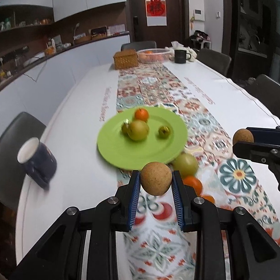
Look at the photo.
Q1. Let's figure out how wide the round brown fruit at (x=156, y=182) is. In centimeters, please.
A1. 2.6 centimeters

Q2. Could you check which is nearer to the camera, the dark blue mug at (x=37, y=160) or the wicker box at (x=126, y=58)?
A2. the dark blue mug

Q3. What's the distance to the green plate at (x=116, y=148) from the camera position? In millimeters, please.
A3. 315 millimeters

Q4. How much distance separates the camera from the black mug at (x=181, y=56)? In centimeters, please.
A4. 82.1 centimeters

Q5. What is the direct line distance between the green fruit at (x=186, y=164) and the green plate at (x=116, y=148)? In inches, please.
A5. 6.4 inches

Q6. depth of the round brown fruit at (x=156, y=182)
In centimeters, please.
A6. 10.6 centimeters

